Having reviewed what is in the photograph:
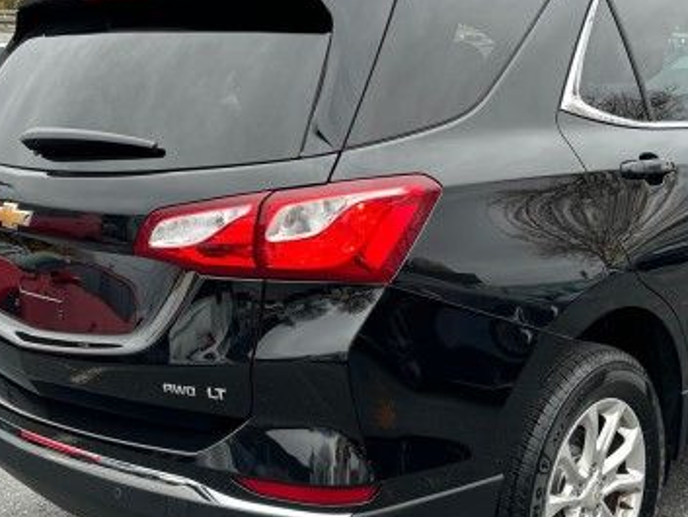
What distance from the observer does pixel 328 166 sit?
6.95 feet

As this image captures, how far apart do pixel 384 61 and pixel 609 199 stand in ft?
2.36

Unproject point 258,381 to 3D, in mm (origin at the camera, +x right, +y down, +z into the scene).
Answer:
(-175, 252, 2108)

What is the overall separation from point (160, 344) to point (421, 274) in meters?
0.58

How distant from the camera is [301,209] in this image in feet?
6.82

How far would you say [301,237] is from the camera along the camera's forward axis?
207 centimetres

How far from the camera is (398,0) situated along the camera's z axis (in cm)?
237

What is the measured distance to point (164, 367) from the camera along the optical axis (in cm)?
221

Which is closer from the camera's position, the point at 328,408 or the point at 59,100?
the point at 328,408

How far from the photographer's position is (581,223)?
8.17ft

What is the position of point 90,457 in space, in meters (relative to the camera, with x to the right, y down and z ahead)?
(-0.58, 0.46, 2.39)

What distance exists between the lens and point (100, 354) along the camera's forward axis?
7.60ft

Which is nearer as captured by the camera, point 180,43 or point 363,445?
point 363,445

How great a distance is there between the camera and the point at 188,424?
223cm

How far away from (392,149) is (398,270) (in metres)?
0.27

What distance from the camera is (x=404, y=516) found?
216cm

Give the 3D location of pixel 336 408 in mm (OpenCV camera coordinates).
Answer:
(-15, 304, 2078)

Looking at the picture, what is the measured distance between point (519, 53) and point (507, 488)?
3.45 feet

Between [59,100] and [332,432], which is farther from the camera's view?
[59,100]

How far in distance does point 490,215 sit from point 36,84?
130 centimetres

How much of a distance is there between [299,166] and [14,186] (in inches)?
31.4
